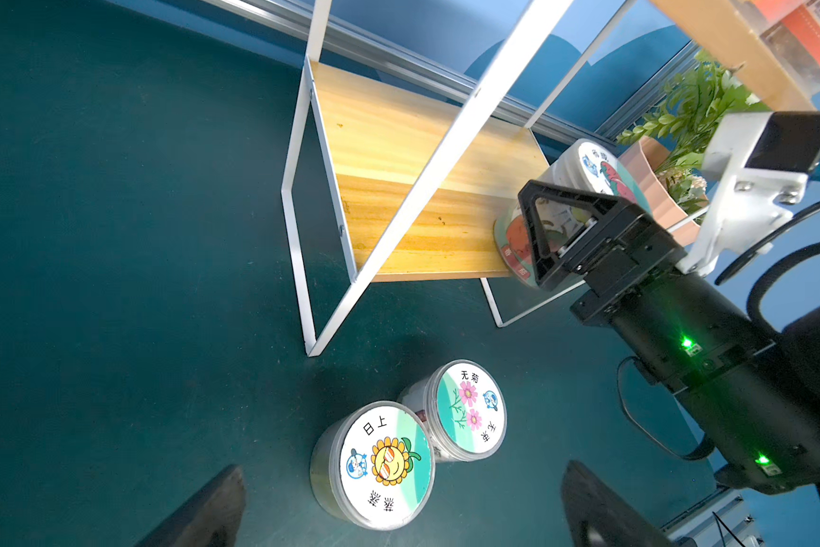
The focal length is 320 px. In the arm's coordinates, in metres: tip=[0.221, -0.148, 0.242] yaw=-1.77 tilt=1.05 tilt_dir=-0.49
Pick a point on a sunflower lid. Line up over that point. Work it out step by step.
Sunflower lid: pixel (386, 455)
Spot straight below the gripper: (285, 470)
Gap right in the picture ≈ 0.057 m
Gap up in the picture ≈ 0.009 m
Picture right, in the arm's axes = (cos(yaw), sin(yaw)) = (cos(-1.77), sin(-1.77)) = (-0.198, -0.980)
Picture up, in the arm's axes = (-sin(yaw), cos(yaw)) = (0.980, -0.198)
Move = gap right · picture right + gap up · picture up = 0.057 · (-0.198, -0.980) + 0.009 · (0.980, -0.198) = (-0.002, -0.058) m
Goal = tip + move = (0.221, -0.148) + (-0.002, -0.058) = (0.219, -0.206) m
Distance to move = √((-0.002)² + (-0.058)²) = 0.058 m
Lined up before the move (within 0.02 m)? 0.058 ≥ 0.02, so no
